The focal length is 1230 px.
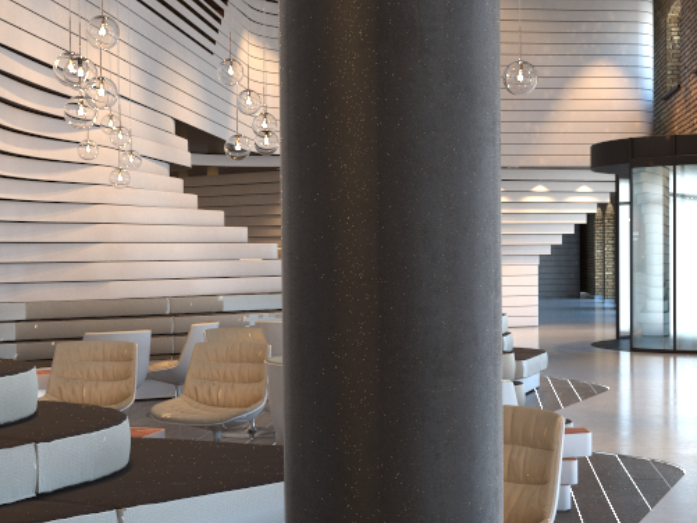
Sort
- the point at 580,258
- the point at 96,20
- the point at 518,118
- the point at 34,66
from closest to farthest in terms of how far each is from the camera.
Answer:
1. the point at 96,20
2. the point at 34,66
3. the point at 518,118
4. the point at 580,258

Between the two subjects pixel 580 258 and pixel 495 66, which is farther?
pixel 580 258

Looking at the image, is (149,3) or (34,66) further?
(149,3)

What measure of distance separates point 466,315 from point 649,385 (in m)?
10.3

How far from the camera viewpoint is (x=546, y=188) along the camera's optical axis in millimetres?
20960

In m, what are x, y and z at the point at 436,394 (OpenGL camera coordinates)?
(0.14, -0.21, -1.93)

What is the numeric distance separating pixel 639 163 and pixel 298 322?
1439cm

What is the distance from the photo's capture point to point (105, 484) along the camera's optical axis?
4004mm

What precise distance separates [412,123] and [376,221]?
0.16 metres

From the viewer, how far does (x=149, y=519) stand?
3722mm

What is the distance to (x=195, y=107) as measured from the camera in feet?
49.5

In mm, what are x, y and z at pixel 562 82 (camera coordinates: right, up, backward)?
(3467, 2886, -19901)

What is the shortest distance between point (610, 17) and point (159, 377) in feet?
41.4

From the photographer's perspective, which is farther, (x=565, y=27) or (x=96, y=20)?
(x=565, y=27)

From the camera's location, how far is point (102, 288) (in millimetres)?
11534

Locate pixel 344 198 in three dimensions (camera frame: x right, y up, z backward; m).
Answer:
(-0.01, 0.10, -1.94)

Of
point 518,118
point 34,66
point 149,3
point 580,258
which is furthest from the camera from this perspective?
point 580,258

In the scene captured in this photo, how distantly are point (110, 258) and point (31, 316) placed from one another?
95 cm

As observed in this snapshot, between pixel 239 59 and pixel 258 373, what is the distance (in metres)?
11.0

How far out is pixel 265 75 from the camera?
62.4 feet

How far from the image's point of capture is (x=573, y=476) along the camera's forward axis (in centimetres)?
616

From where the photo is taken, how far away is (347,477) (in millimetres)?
1939

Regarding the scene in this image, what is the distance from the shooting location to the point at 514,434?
424 cm
